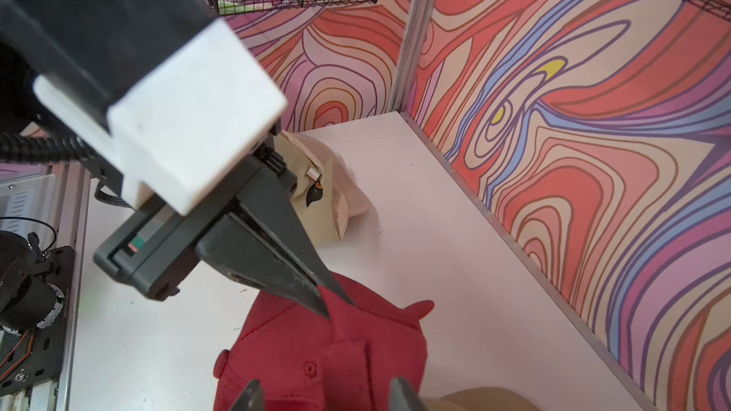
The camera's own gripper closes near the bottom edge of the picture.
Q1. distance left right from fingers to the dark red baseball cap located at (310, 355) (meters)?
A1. Relative to the jaws, the side-to-side position of the dark red baseball cap located at (310, 355) is 0.011 m to the left.

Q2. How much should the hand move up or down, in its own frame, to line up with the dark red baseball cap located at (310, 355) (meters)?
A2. The gripper's vertical error to the dark red baseball cap located at (310, 355), expressed in its own frame, is 0.034 m down.

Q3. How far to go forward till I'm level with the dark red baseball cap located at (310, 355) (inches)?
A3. Counting only the direction the gripper points, the dark red baseball cap located at (310, 355) is ahead of the jaw tips by 1.8 in.

